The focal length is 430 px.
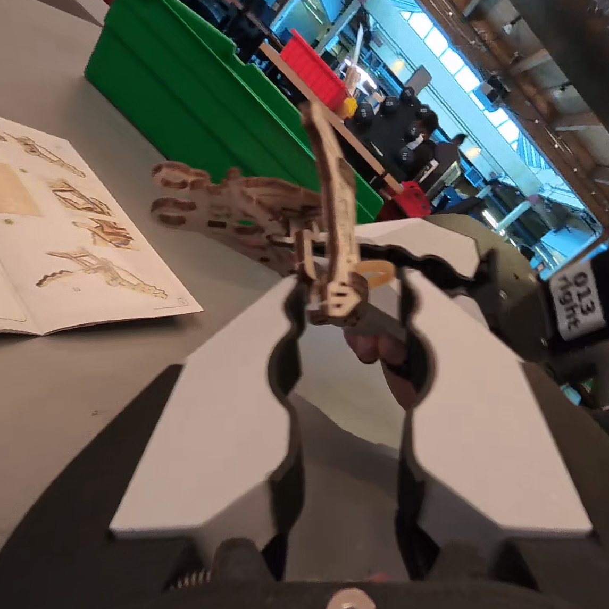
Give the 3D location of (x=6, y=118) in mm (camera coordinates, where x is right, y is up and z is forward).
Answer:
(-180, 114, 295)

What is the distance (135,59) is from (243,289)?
235 mm

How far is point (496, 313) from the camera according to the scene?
0.21 meters

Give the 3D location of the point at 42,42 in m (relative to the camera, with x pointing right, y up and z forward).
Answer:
(-0.226, 0.230, 0.422)

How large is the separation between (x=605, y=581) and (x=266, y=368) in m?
0.07

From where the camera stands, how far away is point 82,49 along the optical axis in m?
0.48

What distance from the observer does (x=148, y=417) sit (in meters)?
0.08

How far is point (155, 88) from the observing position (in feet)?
1.34

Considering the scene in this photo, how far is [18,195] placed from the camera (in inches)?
9.49

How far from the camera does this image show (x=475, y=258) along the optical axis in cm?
22.0

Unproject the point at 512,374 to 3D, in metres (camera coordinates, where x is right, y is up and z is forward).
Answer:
(0.045, -0.015, 0.085)

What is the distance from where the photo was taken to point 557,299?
0.23 m

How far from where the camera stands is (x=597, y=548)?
0.176 ft

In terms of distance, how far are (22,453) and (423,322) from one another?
0.466 feet

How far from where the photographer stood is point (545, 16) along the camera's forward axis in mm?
3555
